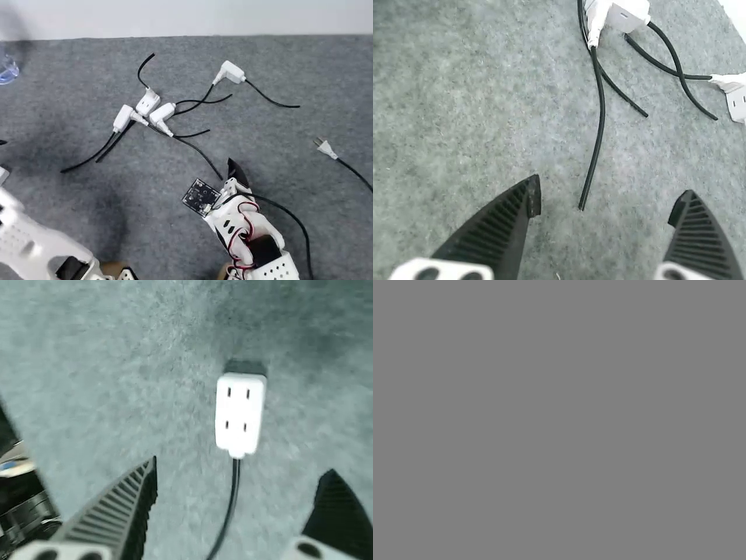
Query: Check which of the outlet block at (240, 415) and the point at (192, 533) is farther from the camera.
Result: The point at (192, 533)
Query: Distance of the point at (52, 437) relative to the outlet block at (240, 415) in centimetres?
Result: 22 cm
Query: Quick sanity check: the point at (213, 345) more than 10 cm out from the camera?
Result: Yep
